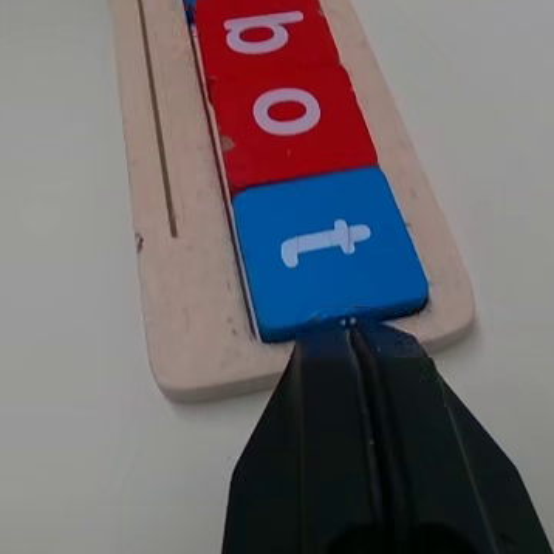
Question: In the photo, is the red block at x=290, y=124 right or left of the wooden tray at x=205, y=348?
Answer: right

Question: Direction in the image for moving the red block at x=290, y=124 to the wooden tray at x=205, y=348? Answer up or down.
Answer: down

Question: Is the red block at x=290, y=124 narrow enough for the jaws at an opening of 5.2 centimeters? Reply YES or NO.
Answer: YES

